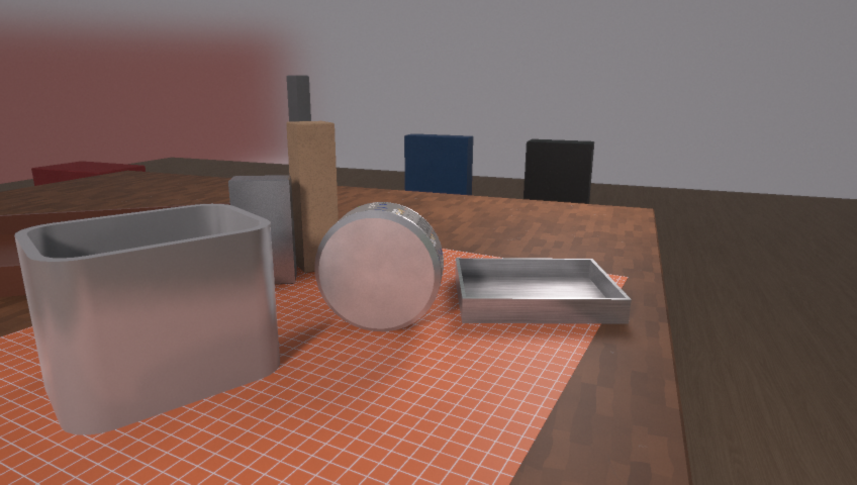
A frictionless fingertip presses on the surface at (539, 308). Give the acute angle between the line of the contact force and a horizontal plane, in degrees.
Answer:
0
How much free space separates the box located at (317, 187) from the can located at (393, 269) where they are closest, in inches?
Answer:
3.8
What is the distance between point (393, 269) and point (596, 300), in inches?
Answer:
5.7
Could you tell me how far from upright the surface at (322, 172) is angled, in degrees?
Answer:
0
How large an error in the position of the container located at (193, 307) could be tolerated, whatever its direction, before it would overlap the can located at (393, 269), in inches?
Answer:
1.6
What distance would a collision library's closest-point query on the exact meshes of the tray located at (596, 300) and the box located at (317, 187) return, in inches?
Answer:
4.2
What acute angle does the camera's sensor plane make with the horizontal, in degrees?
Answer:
74
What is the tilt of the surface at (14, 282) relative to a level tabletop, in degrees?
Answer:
90
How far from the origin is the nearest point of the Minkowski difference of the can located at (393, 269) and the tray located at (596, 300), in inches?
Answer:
0.7
